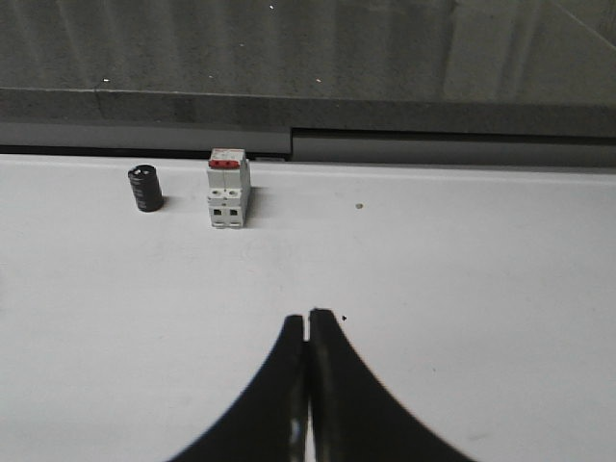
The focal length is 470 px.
[request] How far does the black capacitor located at (144, 180) lie from the point of view of this shot?
[reply] 0.513 meters.
[request] how long is the thing, the black capacitor located at (144, 180)
[reply] 0.053 meters.
[request] Width across the black capacitor located at (144, 180), please.
[reply] 0.028 meters.
